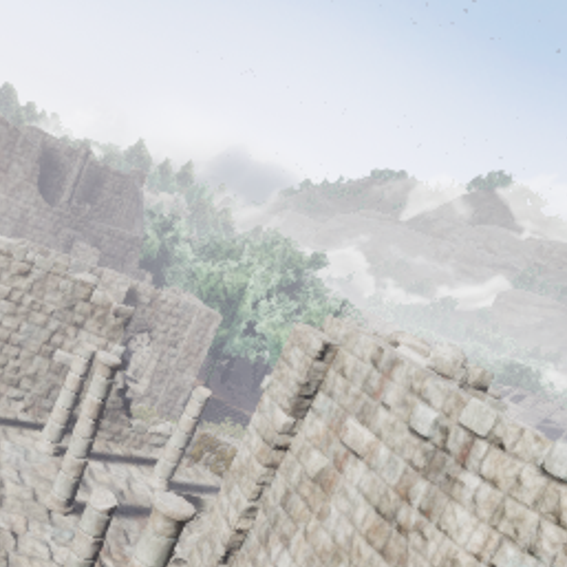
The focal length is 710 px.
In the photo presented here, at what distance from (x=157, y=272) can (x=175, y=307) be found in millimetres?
26689

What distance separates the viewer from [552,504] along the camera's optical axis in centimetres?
804

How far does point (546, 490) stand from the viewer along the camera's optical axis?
26.9 feet

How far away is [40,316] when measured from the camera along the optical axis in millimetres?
20685

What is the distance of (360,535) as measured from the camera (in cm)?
1031

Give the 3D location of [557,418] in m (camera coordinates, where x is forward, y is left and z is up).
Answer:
(86.00, -29.37, -15.83)

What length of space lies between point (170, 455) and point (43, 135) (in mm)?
44792

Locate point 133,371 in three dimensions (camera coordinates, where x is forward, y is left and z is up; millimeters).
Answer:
(39051, 8499, -4994)

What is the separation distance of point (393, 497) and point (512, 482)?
1.96 metres

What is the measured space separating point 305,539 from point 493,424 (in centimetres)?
381

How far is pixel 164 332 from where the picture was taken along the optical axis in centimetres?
3469

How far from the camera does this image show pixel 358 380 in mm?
11987

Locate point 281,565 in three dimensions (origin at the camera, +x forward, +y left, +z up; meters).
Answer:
(11.58, 0.02, -4.77)

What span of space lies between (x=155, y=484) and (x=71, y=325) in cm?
553

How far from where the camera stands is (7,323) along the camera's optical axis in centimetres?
2033

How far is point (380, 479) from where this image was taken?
34.5 feet

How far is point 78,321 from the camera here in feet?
69.3
